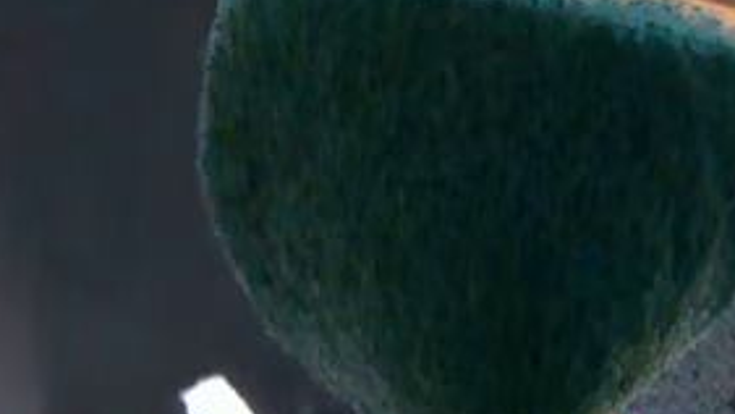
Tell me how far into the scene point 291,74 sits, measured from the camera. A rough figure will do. 0.08 meters
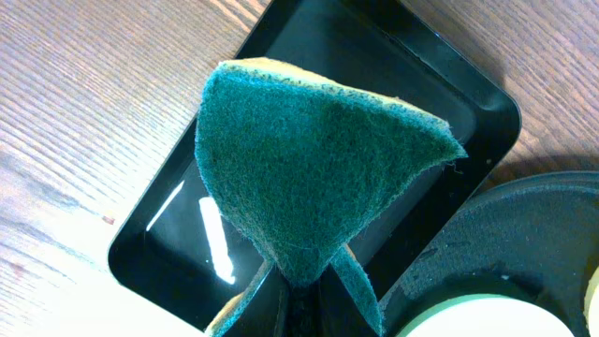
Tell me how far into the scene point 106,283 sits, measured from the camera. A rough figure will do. 0.26 meters
